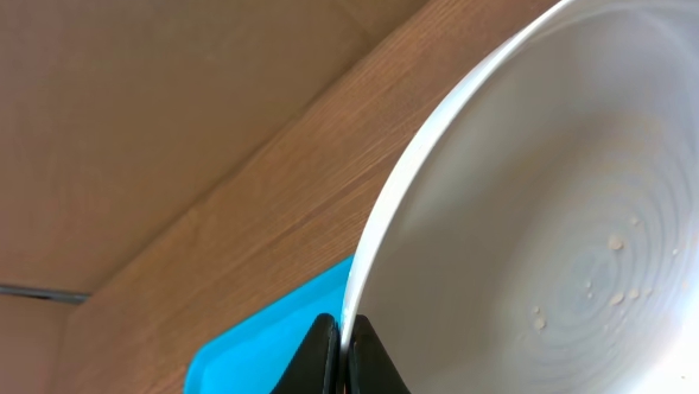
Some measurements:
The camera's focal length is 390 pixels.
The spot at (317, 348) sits 0.074 m from the camera.
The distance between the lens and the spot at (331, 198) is 0.437 m.
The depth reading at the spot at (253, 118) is 0.530 m.
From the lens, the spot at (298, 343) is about 0.395 m away.
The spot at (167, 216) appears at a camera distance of 0.657 m.
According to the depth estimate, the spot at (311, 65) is 0.488 m from the camera.
